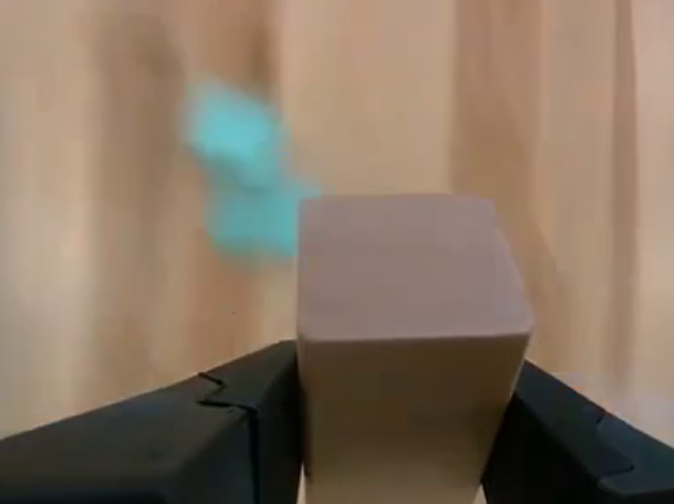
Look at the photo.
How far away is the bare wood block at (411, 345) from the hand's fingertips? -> approximately 1.4 inches
